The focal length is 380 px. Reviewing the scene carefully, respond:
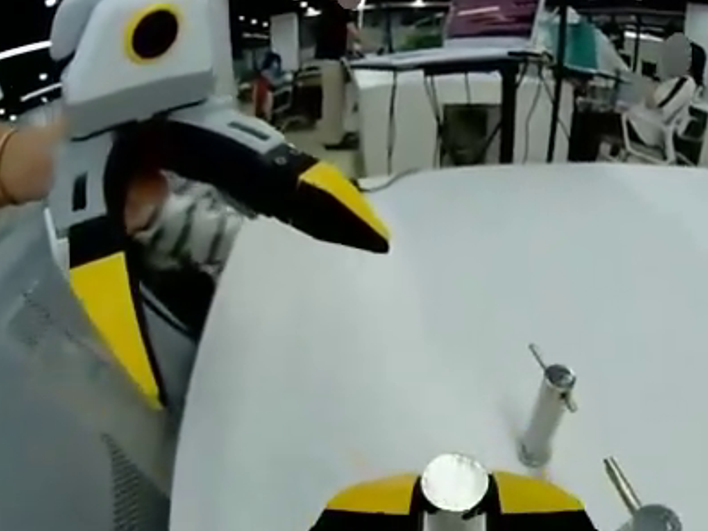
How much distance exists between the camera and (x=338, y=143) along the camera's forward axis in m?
3.75

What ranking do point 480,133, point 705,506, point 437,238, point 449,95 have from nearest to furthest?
point 705,506 → point 437,238 → point 449,95 → point 480,133

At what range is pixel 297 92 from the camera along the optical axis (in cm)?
438.3

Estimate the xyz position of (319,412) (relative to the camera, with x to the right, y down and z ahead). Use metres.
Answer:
(-0.023, 0.083, 0.206)

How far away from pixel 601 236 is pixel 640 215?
10.1 cm

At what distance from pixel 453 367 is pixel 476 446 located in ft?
0.19

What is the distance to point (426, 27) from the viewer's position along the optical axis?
172.89 inches

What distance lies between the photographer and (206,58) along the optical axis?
15.6cm

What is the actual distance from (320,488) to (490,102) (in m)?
2.17

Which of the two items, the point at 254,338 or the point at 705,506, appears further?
the point at 254,338

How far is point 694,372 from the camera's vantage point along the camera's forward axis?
0.17 metres

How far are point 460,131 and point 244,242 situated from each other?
2.12 m

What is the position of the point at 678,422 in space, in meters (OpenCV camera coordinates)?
(0.181, 0.088, 0.142)

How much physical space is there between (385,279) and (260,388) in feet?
0.44

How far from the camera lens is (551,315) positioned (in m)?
0.24

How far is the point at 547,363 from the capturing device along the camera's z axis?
20.5 cm

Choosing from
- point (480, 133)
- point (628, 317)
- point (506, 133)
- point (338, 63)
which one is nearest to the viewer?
point (628, 317)

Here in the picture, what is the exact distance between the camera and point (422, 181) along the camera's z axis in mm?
487

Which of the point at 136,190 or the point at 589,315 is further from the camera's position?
the point at 589,315

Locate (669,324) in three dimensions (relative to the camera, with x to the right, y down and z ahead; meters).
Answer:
(0.232, 0.039, 0.208)

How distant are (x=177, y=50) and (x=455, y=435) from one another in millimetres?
234

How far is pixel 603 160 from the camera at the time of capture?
1.96 m
